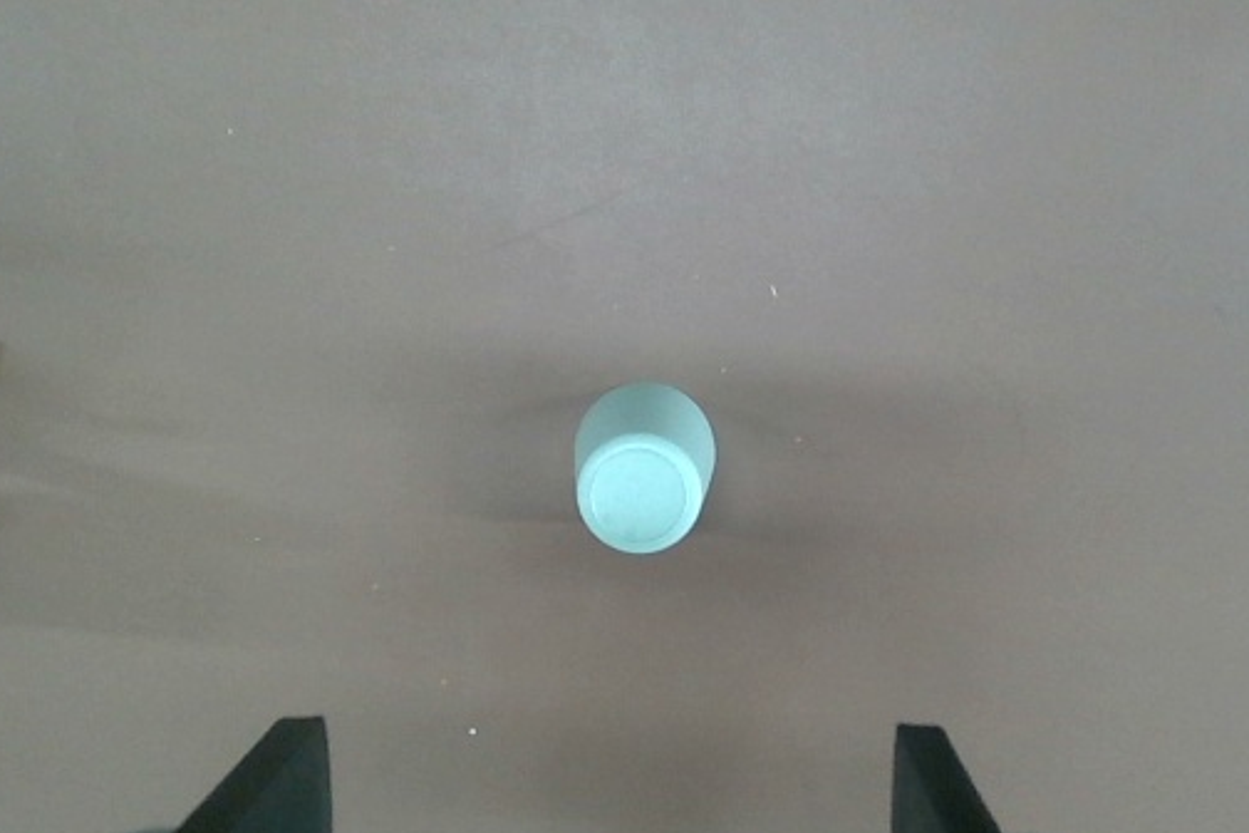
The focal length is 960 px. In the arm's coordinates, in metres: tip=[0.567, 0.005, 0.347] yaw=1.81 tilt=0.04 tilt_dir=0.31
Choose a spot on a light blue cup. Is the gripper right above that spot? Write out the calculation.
Light blue cup: pixel (643, 445)
Spot straight below the gripper: (653, 443)
Gap right in the image ≈ -0.004 m
Gap up in the image ≈ 0.000 m
Image right, in the arm's axes = (cos(yaw), sin(yaw)) = (cos(1.81), sin(1.81)) = (-0.237, 0.972)
Image up, in the arm's axes = (-sin(yaw), cos(yaw)) = (-0.972, -0.237)
Move = gap right * image right + gap up * image up = -0.004 * (-0.237, 0.972) + 0.000 * (-0.972, -0.237) = (0.001, -0.004) m
Target = tip + move = (0.567, 0.005) + (0.001, -0.004) = (0.568, 0.001) m
Length of the move = sqrt(0.001^2 + (-0.004)^2) = 0.004 m
Lined up (within 0.02 m)? 0.004 < 0.02, so yes
